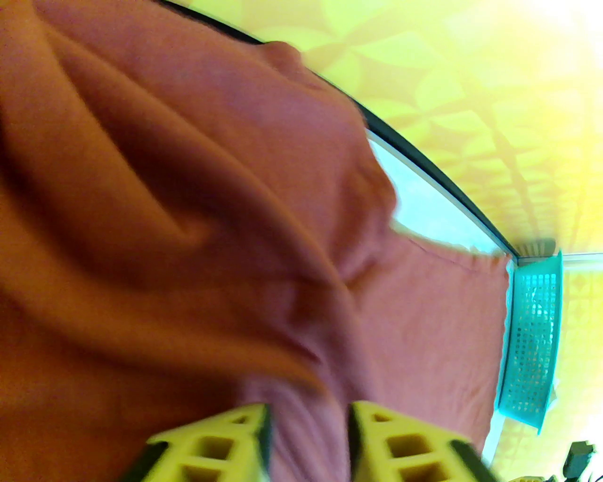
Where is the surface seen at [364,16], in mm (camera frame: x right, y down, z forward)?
(26, -95, 98)

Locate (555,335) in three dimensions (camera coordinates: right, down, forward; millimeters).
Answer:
(443, 148, 389)

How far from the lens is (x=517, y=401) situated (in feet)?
1.370

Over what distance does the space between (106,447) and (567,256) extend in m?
0.835

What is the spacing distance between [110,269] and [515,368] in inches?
24.45

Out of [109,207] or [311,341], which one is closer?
[109,207]

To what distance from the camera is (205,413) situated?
0.294 feet

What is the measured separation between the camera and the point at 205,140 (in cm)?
8.8

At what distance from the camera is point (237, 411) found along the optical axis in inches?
3.08

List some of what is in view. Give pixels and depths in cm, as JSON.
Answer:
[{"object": "shirt", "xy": [188, 189], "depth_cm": 8.9}, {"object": "basket", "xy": [531, 338], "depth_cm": 43.3}]

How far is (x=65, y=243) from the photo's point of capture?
0.065m

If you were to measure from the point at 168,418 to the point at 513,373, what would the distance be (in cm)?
59.6

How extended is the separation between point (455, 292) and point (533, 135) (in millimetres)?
150

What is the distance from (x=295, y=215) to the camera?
4.79 inches

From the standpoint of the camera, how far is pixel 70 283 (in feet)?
0.214

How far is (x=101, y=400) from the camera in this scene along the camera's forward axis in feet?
0.222

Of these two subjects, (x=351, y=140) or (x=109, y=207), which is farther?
(x=351, y=140)

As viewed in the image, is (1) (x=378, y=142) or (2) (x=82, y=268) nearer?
(2) (x=82, y=268)
